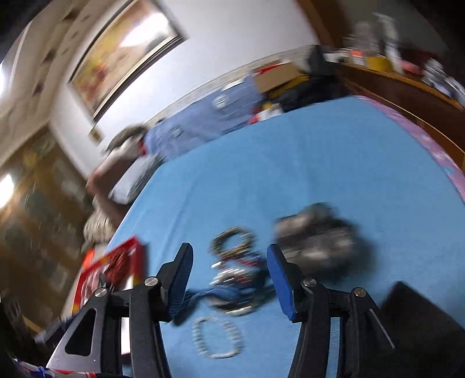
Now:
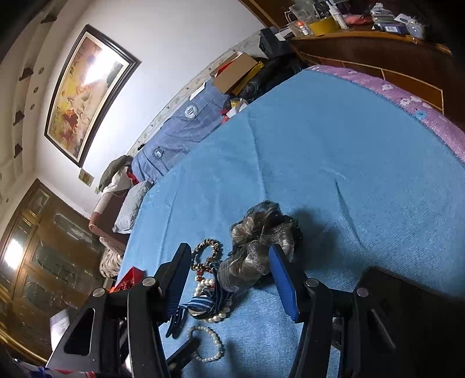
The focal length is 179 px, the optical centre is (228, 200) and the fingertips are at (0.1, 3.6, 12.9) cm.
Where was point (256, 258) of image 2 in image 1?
[320, 251]
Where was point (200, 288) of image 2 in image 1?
[221, 277]
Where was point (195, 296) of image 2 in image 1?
[215, 284]
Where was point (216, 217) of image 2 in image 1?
[248, 207]
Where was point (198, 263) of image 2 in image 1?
[221, 249]
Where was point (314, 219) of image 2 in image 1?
[357, 232]
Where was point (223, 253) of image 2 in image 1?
[257, 244]
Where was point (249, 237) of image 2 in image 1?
[301, 233]
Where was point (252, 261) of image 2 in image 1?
[321, 256]
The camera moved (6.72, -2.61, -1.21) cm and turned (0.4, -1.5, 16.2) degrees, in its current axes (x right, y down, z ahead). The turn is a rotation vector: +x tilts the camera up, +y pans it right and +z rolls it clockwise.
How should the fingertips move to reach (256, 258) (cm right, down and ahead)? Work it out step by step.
In image 1: (320, 251)
Lens distortion: too large to triangulate
Depth by eye ≈ 14.5 cm
Right of the camera ≈ 2.4 cm
Down from the camera ≈ 4.9 cm
Offset = (right, down, depth) - fingertips = (2.4, 4.9, 14.5) - (0.1, 3.6, 12.9) = (2.3, 1.3, 1.6) cm
Would the fingertips close on that exact spot? maybe
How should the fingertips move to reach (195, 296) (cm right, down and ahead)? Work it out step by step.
In image 1: (215, 284)
Lens distortion: too large to triangulate
Depth by eye ≈ 21.6 cm
Right of the camera ≈ -4.6 cm
Down from the camera ≈ 13.1 cm
Offset = (right, down, depth) - fingertips = (-4.6, 13.1, 21.6) - (0.1, 3.6, 12.9) = (-4.7, 9.5, 8.7) cm
Would the fingertips close on that exact spot? no
